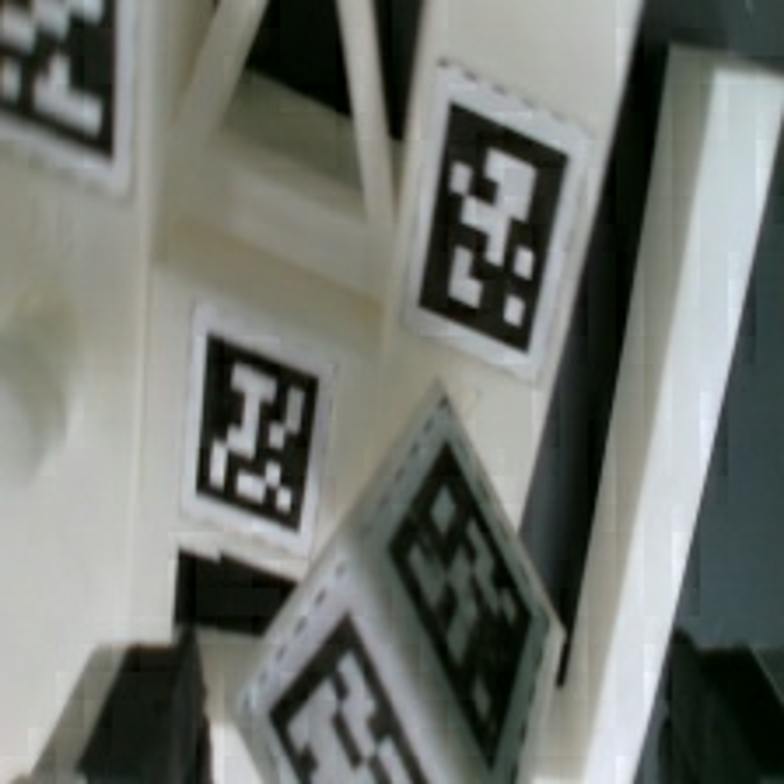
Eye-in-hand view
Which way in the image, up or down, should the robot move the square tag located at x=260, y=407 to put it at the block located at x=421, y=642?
down

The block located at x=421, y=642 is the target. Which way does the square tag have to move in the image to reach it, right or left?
right

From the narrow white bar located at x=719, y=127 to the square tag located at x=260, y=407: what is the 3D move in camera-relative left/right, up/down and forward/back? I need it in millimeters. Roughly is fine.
left by 119 mm, down by 44 mm and back by 43 mm

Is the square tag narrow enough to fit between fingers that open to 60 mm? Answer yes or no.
yes

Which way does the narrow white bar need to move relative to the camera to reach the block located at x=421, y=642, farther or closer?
closer

